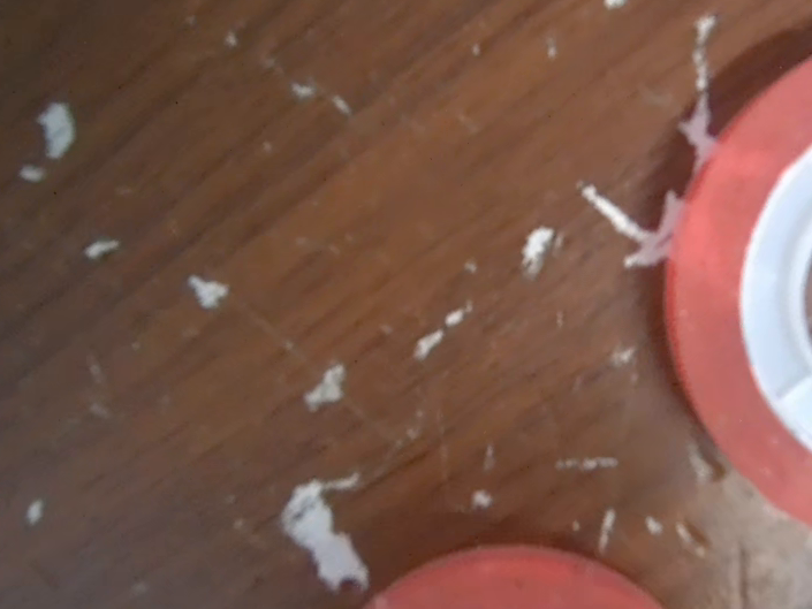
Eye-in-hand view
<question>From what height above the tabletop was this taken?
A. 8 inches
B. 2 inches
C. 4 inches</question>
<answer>C</answer>
